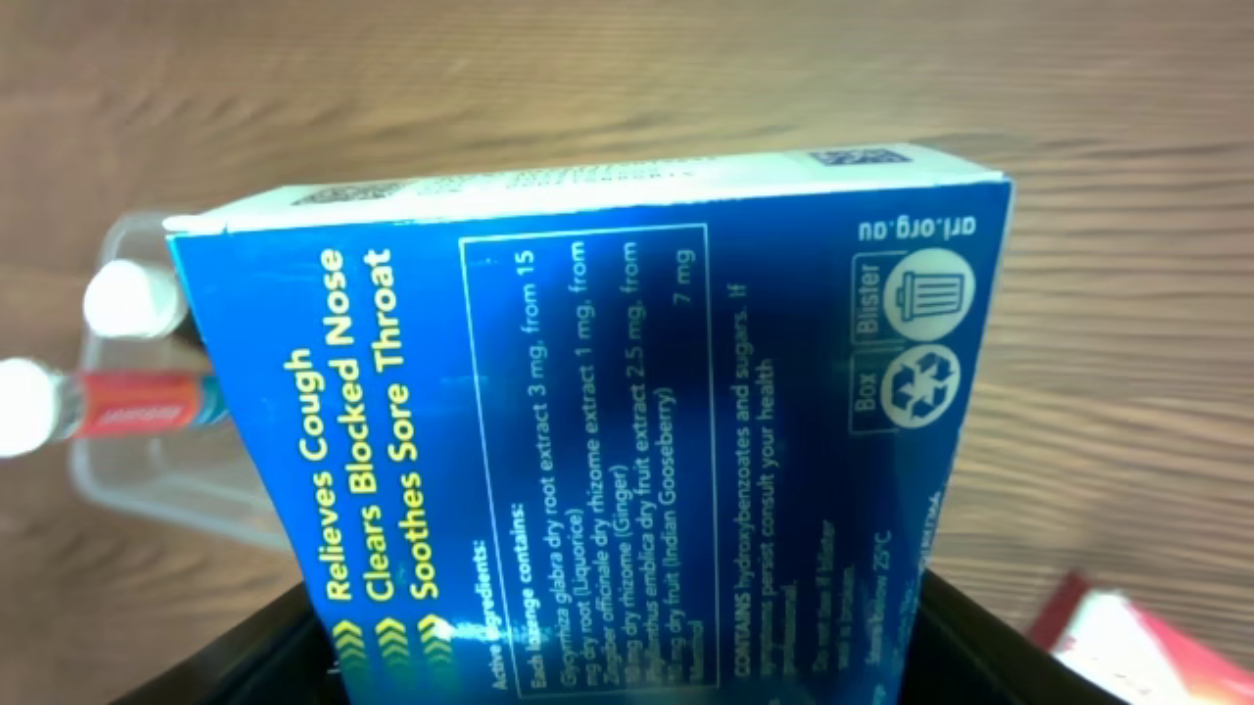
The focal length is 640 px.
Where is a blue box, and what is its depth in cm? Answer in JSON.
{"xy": [598, 378], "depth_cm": 6.3}
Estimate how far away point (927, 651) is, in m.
0.073
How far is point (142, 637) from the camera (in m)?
0.391
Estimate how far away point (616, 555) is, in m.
0.069
